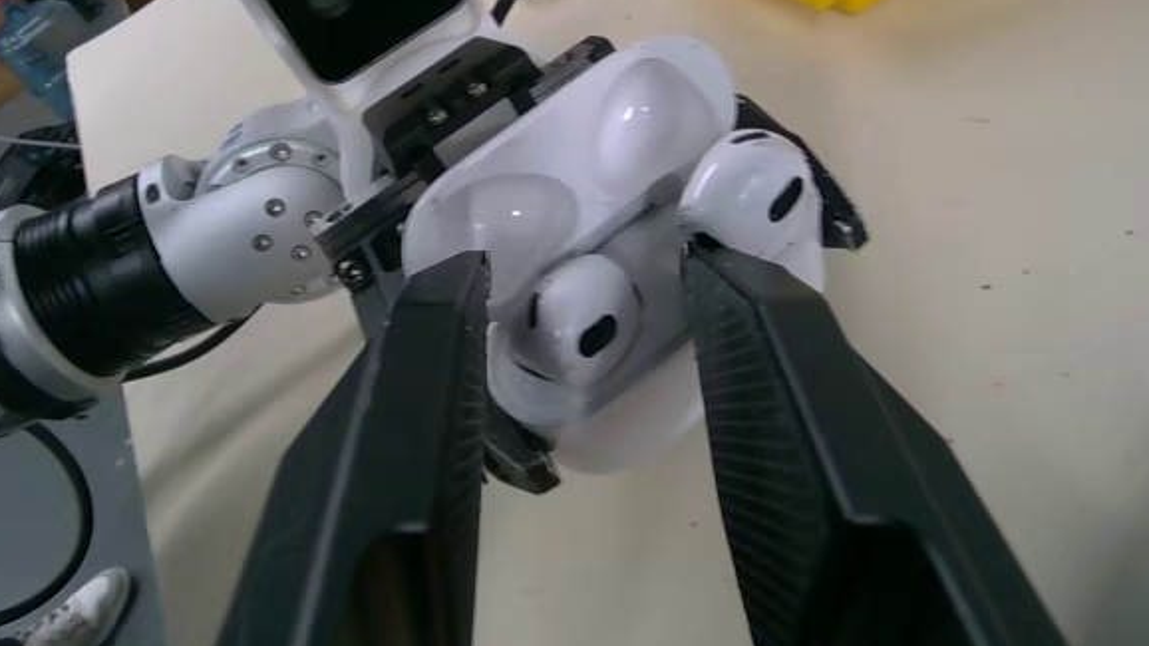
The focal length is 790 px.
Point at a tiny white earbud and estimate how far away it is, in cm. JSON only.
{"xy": [575, 328], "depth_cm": 10.9}
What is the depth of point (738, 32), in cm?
34.0
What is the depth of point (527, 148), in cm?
11.7
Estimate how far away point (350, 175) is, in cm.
20.0
